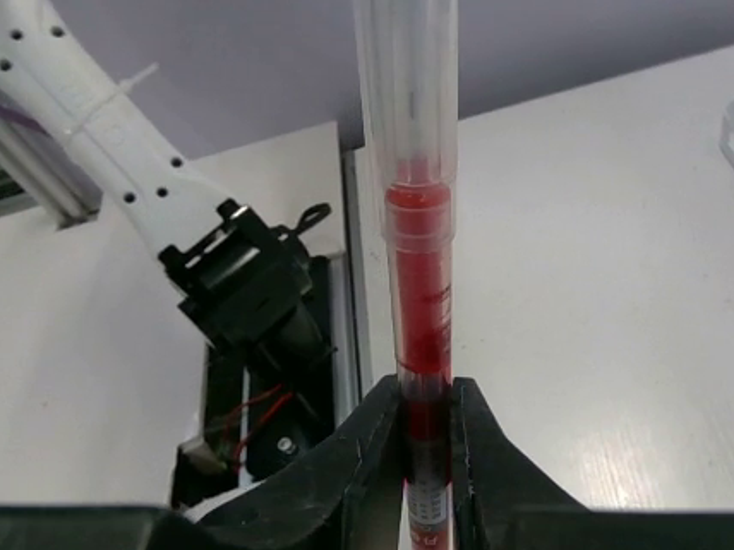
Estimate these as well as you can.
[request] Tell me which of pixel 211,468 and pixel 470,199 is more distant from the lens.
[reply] Pixel 470,199.
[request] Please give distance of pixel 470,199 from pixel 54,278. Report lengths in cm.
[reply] 42.8 centimeters.
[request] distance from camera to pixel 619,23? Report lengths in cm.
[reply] 65.7 centimeters.
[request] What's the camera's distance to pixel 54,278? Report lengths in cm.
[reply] 72.0 centimeters.
